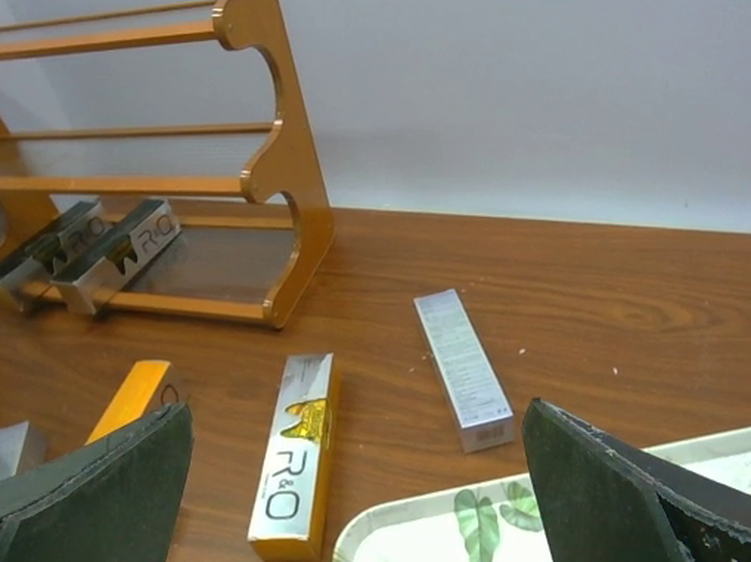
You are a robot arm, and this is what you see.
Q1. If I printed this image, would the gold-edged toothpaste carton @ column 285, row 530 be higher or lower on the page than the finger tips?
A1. lower

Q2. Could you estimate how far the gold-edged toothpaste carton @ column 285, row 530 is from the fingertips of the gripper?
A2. about 310 mm

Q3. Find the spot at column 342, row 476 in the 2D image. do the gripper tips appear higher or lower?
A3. higher

